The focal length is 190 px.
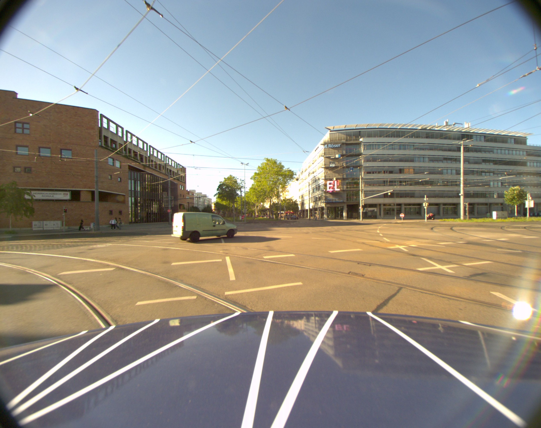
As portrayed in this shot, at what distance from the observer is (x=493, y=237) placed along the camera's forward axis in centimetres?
1176

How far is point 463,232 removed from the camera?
15.3 m

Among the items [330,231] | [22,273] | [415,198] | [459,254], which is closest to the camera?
[22,273]

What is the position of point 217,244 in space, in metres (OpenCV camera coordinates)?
(-3.15, 1.64, 11.06)

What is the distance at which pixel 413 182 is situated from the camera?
52.2m

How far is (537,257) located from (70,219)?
49.1 meters

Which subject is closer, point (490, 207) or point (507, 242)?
point (507, 242)

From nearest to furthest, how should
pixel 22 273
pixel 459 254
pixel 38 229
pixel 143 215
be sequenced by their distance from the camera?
pixel 22 273
pixel 459 254
pixel 38 229
pixel 143 215

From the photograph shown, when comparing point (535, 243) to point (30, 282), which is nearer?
point (30, 282)

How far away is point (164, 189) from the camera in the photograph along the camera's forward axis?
49304 mm

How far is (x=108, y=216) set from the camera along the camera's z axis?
34.5 metres

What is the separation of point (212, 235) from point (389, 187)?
53499mm

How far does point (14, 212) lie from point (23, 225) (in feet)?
22.6

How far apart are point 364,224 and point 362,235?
1654cm

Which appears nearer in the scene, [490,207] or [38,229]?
[38,229]

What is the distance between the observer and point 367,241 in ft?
37.5

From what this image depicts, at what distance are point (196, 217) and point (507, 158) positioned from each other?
296 feet

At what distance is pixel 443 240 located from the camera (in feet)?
36.5

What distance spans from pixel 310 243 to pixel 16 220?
4513 centimetres

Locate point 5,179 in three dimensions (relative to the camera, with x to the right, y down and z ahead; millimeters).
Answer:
(-40144, -5463, 28612)

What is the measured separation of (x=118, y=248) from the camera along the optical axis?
10082mm

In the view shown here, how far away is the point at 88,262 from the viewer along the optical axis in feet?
23.3

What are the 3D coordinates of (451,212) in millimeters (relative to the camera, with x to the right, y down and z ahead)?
(51470, -1090, 54457)
